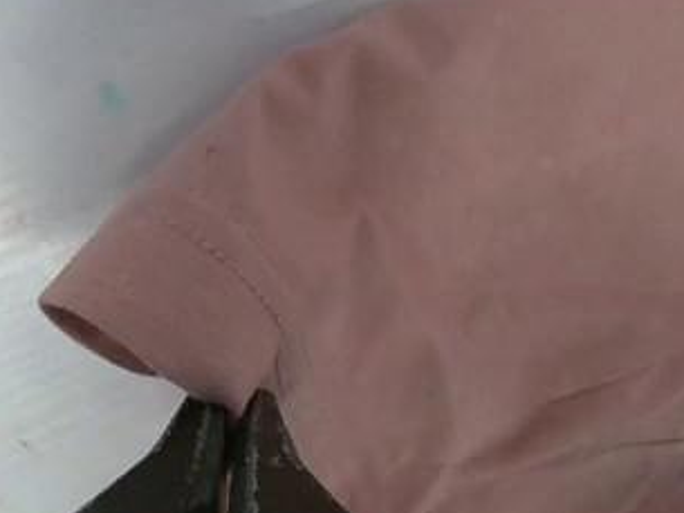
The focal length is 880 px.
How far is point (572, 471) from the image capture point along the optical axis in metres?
0.223

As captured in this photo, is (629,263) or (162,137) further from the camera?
(629,263)

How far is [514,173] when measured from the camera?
7.14 inches

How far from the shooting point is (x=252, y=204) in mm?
159

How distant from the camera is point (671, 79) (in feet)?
0.589

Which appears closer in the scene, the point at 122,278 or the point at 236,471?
the point at 236,471

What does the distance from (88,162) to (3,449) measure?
2.77 inches

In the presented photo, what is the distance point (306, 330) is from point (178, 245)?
3.7 cm

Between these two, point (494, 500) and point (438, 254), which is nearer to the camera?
point (438, 254)

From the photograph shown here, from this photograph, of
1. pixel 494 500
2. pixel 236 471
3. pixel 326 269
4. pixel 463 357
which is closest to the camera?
pixel 236 471

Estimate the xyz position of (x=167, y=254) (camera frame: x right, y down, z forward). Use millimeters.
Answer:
(-30, 0, 150)

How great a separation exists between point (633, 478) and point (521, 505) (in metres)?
0.031

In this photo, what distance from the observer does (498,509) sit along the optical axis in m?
0.223

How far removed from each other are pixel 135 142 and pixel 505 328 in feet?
0.299

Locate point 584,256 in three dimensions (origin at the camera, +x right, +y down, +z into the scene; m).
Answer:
(0.052, 0.000, 0.196)

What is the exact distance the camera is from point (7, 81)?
0.489ft

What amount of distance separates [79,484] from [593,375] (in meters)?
0.122

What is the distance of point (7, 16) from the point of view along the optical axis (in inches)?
5.67

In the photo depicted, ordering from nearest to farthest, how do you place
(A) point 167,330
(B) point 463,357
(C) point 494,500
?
1. (A) point 167,330
2. (B) point 463,357
3. (C) point 494,500

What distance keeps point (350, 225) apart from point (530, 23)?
5.0cm

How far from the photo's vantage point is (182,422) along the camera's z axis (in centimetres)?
12.0

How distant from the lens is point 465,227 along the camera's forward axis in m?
0.184

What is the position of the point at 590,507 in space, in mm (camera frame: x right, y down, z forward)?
(65, 66, 231)
